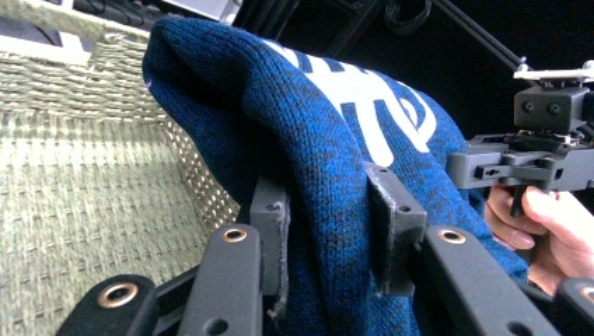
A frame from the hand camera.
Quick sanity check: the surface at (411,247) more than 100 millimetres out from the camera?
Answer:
nope
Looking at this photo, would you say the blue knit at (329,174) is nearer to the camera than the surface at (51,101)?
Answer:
yep
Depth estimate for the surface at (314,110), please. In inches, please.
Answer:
3.4 inches or so.
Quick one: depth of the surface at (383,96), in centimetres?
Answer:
Roughly 16.7 centimetres from the viewpoint.
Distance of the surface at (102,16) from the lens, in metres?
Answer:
Roughly 1.642 metres.
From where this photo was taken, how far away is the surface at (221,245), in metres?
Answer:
Somewhere near 0.066 metres.
